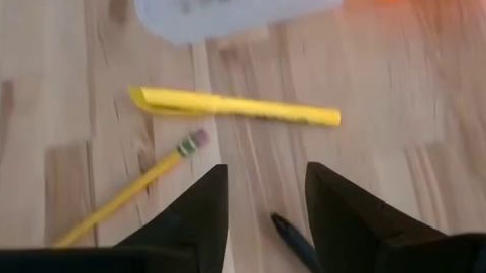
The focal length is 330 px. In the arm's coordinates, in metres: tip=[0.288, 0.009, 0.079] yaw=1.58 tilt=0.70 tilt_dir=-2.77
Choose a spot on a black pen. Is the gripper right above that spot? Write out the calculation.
Black pen: at (294, 240)
Where the gripper would land: (294, 192)
Error right in the picture ≈ 0.000 m
Error up in the picture ≈ -0.025 m
Picture right, in the arm's axes = (cos(yaw), sin(yaw)) = (cos(1.58), sin(1.58)) = (-0.009, 1.000)
Picture up, in the arm's axes = (-sin(yaw), cos(yaw)) = (-1.000, -0.009)
Move = error right × picture right + error up × picture up = 0.000 × (-0.009, 1.000) + (-0.025) × (-1.000, -0.009) = (0.025, 0.000) m
Goal = tip + move = (0.288, 0.009) + (0.025, 0.000) = (0.313, 0.009) m
Distance to move = √(0.025² + 0.000²) = 0.025 m
Lined up (within 0.02 m)? 0.025 ≥ 0.02, so no
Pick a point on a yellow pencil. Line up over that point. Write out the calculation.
Yellow pencil: at (195, 140)
Where the gripper would land: (294, 192)
Error right in the picture ≈ -0.060 m
Error up in the picture ≈ 0.034 m
Picture right, in the arm's axes = (cos(yaw), sin(yaw)) = (cos(1.58), sin(1.58)) = (-0.009, 1.000)
Picture up, in the arm's axes = (-sin(yaw), cos(yaw)) = (-1.000, -0.009)
Move = error right × picture right + error up × picture up = -0.060 × (-0.009, 1.000) + 0.034 × (-1.000, -0.009) = (-0.033, -0.060) m
Goal = tip + move = (0.288, 0.009) + (-0.033, -0.060) = (0.255, -0.051) m
Distance to move = √((-0.033)² + (-0.060)²) = 0.068 m
Lined up to begin with (within 0.02 m)? 0.068 ≥ 0.02, so no
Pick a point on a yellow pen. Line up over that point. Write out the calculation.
Yellow pen: at (166, 102)
Where the gripper would land: (294, 192)
Error right in the picture ≈ -0.078 m
Error up in the picture ≈ 0.058 m
Picture right, in the arm's axes = (cos(yaw), sin(yaw)) = (cos(1.58), sin(1.58)) = (-0.009, 1.000)
Picture up, in the arm's axes = (-sin(yaw), cos(yaw)) = (-1.000, -0.009)
Move = error right × picture right + error up × picture up = -0.078 × (-0.009, 1.000) + 0.058 × (-1.000, -0.009) = (-0.057, -0.079) m
Goal = tip + move = (0.288, 0.009) + (-0.057, -0.079) = (0.231, -0.070) m
Distance to move = √((-0.057)² + (-0.079)²) = 0.097 m
Lined up to begin with (within 0.02 m)? 0.097 ≥ 0.02, so no
